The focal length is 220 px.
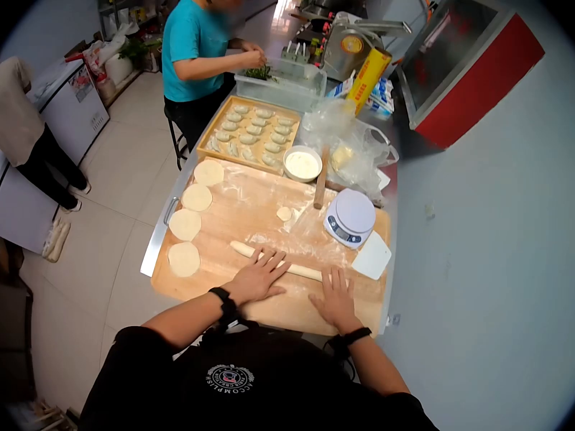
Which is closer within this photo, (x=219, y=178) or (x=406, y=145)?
(x=219, y=178)

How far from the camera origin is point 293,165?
72.1 cm

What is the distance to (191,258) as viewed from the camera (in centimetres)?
55.2

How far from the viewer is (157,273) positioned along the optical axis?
0.517 meters

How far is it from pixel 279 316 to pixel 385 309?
1.217 feet

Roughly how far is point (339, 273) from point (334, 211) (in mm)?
188

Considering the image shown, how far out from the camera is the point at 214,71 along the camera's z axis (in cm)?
63.4

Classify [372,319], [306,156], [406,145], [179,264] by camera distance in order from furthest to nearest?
[406,145], [306,156], [372,319], [179,264]

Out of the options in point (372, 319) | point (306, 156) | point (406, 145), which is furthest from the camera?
point (406, 145)

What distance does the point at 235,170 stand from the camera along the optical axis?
676 mm

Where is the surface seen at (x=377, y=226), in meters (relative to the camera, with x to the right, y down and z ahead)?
(0.308, 0.036, 0.715)

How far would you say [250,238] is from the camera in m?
0.611

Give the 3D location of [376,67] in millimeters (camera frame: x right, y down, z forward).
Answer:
(329, -553, 637)

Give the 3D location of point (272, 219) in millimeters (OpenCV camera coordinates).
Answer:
(-44, 10, 643)

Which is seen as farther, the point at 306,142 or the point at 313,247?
the point at 306,142

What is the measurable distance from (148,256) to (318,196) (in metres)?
0.536

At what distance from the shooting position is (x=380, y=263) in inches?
26.13

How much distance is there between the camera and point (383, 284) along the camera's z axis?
650 millimetres

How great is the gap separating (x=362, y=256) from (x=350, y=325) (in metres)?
0.261

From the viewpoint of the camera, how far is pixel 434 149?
0.925 meters

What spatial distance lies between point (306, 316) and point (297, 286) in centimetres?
9.0

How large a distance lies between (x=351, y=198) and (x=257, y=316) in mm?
453
